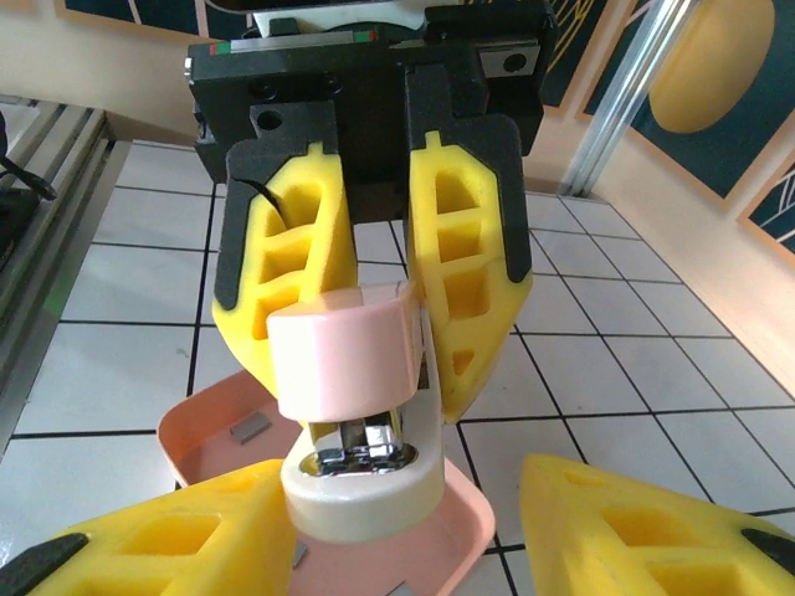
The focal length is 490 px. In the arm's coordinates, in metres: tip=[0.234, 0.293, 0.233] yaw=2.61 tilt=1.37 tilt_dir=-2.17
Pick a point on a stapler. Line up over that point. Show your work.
Stapler: pixel (338, 358)
Spot straight below the gripper: (408, 484)
Offset right in the picture ≈ -0.020 m
Offset up in the picture ≈ -0.004 m
Picture right, in the arm's axes = (cos(yaw), sin(yaw)) = (cos(2.61), sin(2.61)) = (-0.862, 0.507)
Picture up, in the arm's axes = (-sin(yaw), cos(yaw)) = (-0.507, -0.862)
Move = offset right × picture right + offset up × picture up = -0.020 × (-0.862, 0.507) + (-0.004) × (-0.507, -0.862) = (0.019, -0.007) m
New position = tip + move = (0.234, 0.293) + (0.019, -0.007) = (0.253, 0.286) m
Length of the move = √(0.019² + (-0.007)²) = 0.02025 m
Lined up before moving (within 0.02 m)? 0.02025 ≥ 0.02, so no
